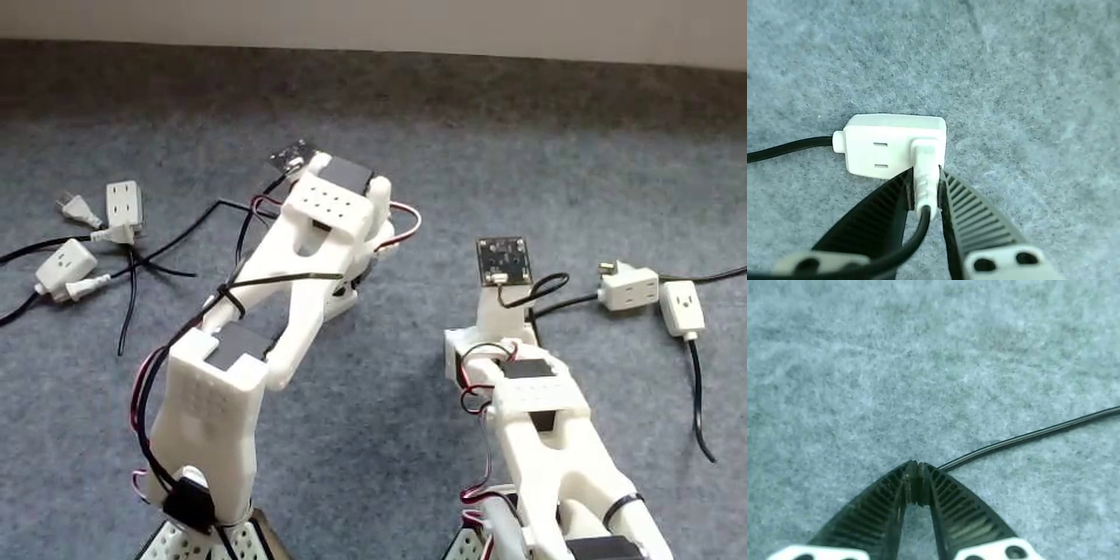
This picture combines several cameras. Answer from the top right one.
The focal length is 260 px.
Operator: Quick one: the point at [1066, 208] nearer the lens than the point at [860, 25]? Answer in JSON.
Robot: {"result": false}
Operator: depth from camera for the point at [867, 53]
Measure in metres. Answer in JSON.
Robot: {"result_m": 0.111}
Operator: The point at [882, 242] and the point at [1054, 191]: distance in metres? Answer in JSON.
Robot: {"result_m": 0.091}
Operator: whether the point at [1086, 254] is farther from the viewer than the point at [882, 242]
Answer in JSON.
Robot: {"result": true}
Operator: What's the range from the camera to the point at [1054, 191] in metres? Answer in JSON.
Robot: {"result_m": 0.133}
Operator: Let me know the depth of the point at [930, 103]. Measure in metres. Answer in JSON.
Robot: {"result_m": 0.118}
